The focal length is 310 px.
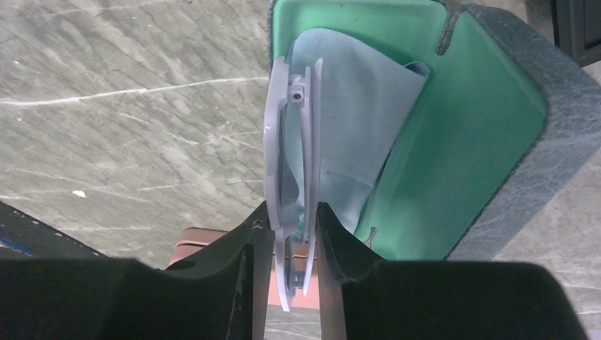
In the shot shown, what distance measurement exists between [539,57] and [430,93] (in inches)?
1.79

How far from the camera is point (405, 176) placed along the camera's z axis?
0.453 ft

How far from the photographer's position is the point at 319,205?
13.4 centimetres

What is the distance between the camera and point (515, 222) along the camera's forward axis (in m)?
0.08

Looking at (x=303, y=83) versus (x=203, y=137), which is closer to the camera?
(x=303, y=83)

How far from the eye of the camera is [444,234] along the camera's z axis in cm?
10.4

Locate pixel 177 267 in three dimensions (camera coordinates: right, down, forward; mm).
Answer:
(-30, 23, 70)

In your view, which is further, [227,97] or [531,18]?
[227,97]

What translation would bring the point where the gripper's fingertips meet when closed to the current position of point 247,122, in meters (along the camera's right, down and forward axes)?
(-0.027, -0.045, 0.023)

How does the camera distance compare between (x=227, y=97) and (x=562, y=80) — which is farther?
(x=227, y=97)

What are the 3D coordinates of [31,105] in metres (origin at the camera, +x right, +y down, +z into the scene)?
(-0.157, -0.036, 0.174)

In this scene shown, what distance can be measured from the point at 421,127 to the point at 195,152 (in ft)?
0.44

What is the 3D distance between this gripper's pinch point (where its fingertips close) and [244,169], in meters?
0.06

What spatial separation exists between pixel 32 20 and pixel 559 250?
0.37m

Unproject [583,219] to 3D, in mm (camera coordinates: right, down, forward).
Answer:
(194, 36, 212)

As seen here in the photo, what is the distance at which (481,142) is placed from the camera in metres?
0.09

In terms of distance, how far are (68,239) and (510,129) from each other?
352mm

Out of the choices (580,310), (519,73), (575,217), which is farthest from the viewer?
(580,310)

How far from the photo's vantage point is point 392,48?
121 millimetres

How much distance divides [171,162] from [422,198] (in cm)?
15.6

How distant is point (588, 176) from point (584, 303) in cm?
21.0

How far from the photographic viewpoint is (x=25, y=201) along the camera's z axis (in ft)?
0.81

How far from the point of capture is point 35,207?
0.25m

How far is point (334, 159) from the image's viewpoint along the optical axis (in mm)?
157

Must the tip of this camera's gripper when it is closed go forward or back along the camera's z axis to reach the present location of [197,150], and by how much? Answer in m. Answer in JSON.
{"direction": "forward", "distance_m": 0.042}

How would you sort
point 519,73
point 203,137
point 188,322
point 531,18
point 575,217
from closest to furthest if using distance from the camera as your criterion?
point 188,322 → point 519,73 → point 531,18 → point 203,137 → point 575,217

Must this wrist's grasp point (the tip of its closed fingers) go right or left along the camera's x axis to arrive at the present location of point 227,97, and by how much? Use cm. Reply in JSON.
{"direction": "left", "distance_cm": 3.5}
